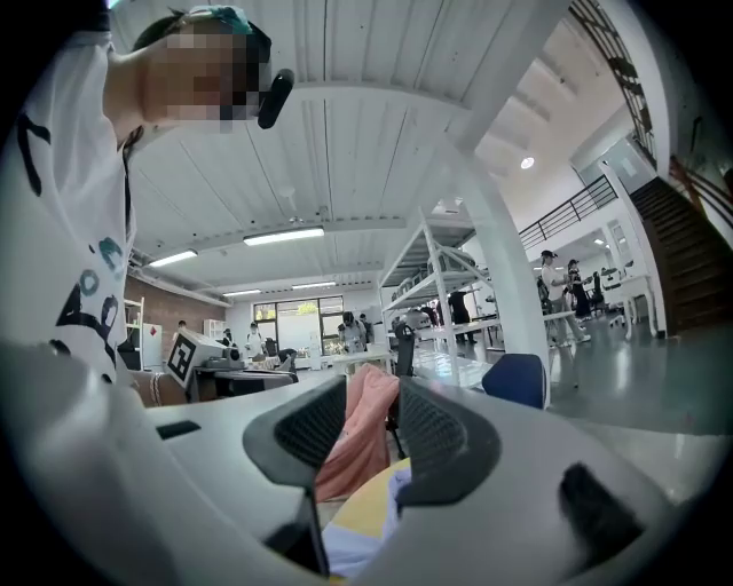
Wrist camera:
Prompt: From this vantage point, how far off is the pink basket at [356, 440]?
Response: 0.59 m

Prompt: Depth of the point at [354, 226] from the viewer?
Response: 2.74 m

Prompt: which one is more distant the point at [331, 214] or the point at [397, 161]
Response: The point at [331, 214]

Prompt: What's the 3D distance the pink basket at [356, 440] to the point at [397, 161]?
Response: 2.49 m

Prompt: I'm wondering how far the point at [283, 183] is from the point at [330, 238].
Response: 1.52 m

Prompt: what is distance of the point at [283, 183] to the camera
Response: 1.79 m

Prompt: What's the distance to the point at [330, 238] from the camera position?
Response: 3.24 m

